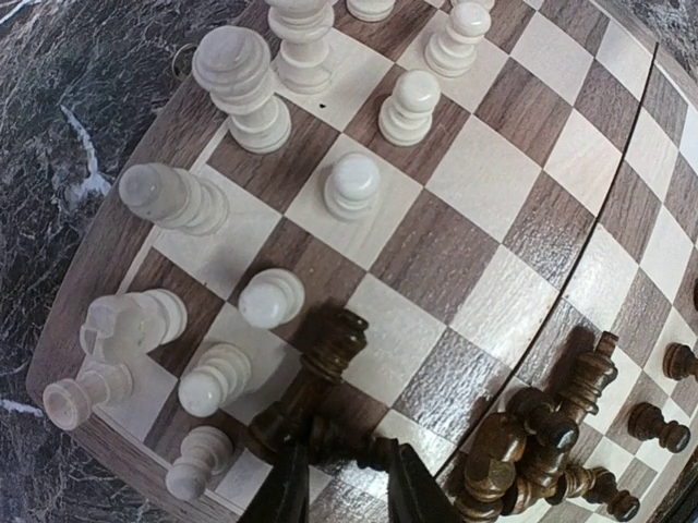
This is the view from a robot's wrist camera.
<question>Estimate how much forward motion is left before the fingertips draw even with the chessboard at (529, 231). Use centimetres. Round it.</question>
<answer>4</answer>
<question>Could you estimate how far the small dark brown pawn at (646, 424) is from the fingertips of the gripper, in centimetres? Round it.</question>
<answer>12</answer>
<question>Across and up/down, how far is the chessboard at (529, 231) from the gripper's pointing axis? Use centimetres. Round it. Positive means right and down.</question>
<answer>(6, -5)</answer>
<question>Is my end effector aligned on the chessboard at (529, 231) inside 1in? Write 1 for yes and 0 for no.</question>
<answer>0</answer>
